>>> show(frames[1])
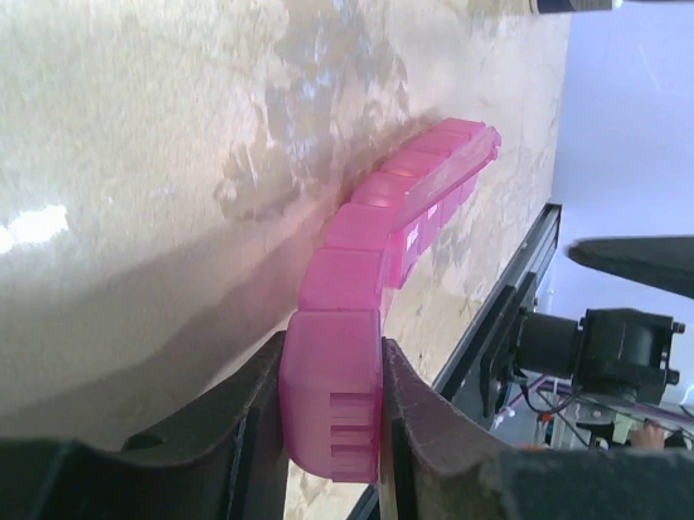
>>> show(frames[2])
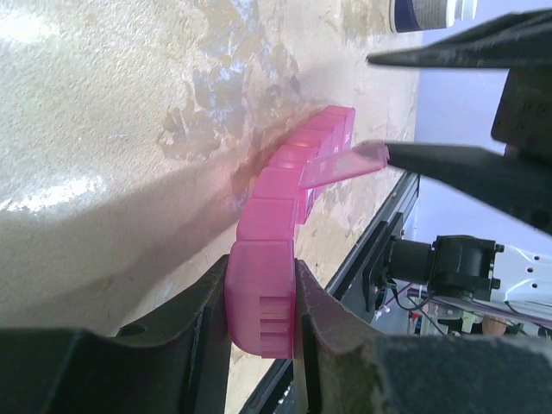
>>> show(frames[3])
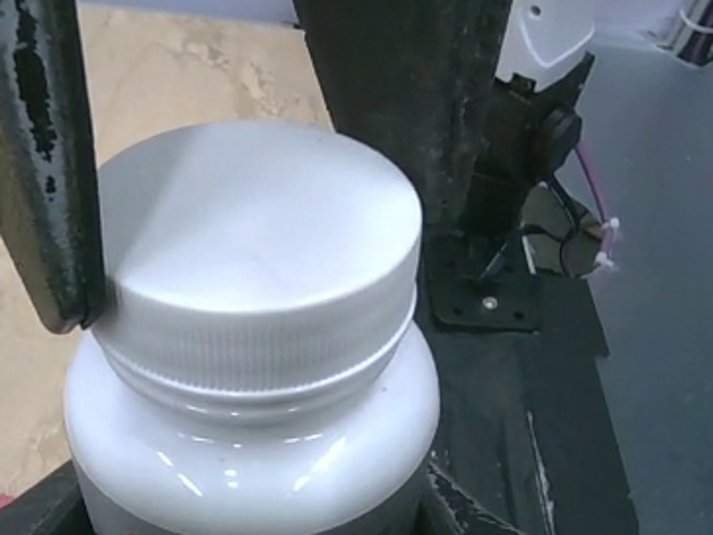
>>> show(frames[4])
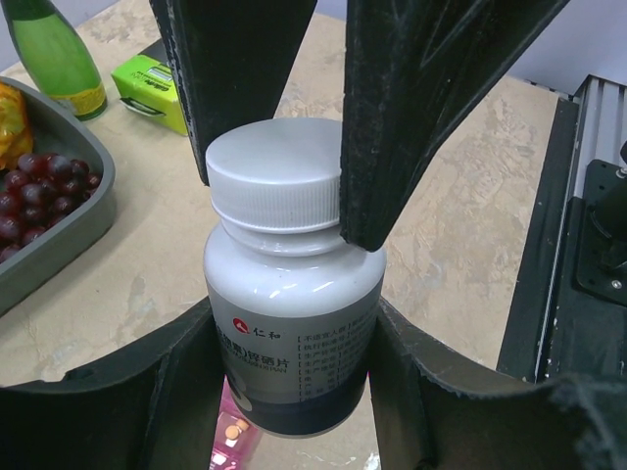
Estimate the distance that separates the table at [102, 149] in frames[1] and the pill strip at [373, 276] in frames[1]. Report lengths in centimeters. approximately 7.2cm
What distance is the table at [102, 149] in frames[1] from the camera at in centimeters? approximately 10.4cm
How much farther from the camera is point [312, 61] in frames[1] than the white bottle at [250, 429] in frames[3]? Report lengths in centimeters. 7.9cm
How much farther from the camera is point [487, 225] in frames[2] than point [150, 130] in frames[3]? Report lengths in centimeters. 13.7cm
